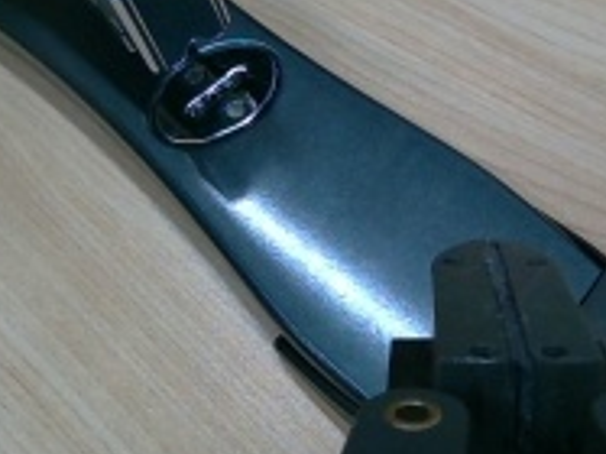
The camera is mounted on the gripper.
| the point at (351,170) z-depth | 0.14 meters |
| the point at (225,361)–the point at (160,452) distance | 0.02 meters |
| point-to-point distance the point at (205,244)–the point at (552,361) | 0.09 meters |
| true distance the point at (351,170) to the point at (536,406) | 0.07 meters |
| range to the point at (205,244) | 0.15 meters |
